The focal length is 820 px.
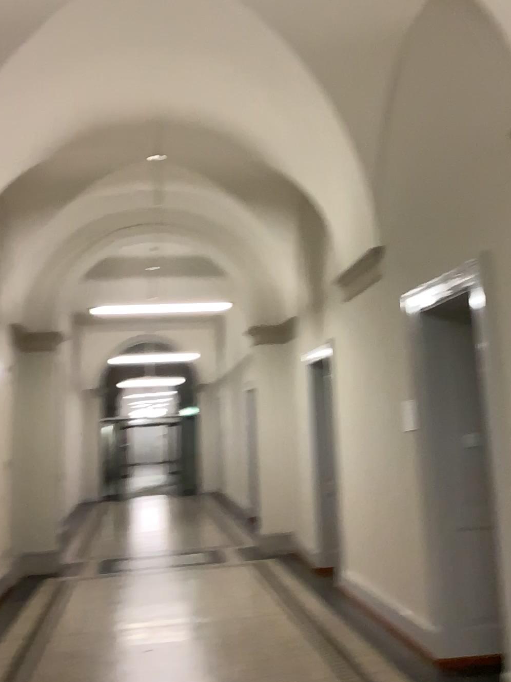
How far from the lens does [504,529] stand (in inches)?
166

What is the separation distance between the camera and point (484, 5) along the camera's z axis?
12.9 ft

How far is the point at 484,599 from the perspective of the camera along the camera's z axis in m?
4.51

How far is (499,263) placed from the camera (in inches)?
166

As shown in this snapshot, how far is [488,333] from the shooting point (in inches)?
170

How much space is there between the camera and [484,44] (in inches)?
162

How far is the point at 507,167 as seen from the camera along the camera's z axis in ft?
13.4

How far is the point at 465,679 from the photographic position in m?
4.73
